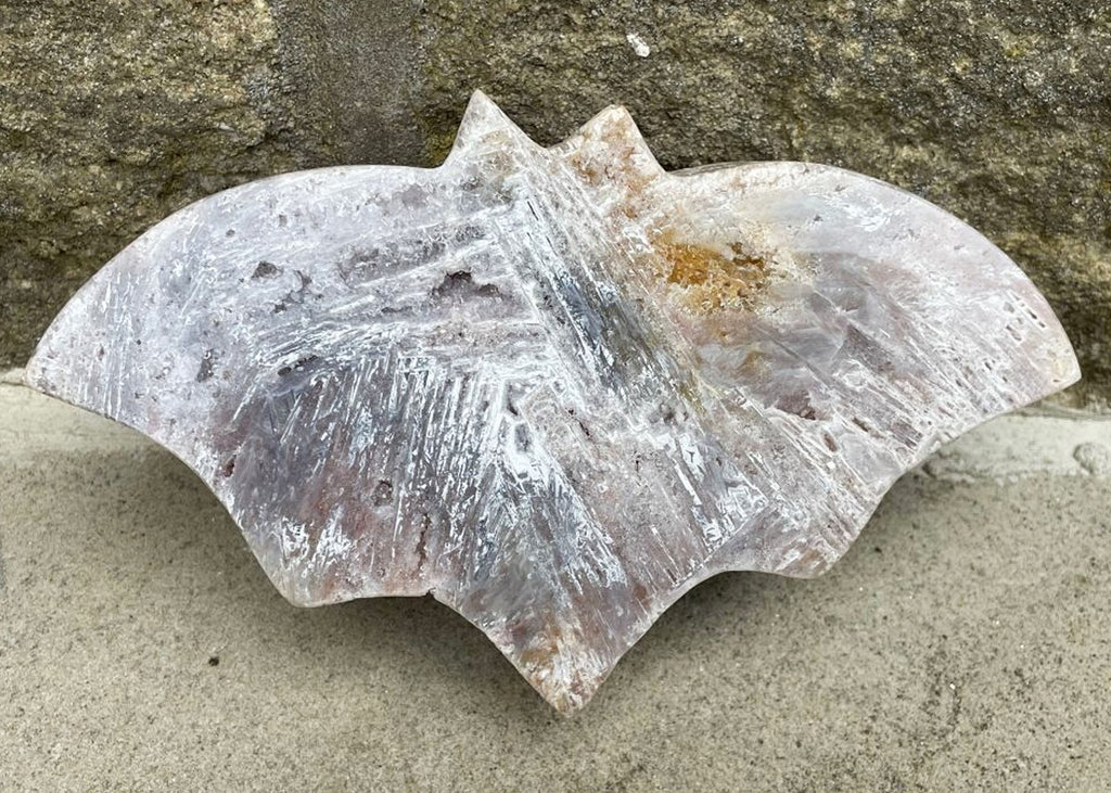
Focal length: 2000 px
| true length of the carved stone bat (metres) | 0.13 |
| the carved stone bat depth estimate (metres) | 0.25 |
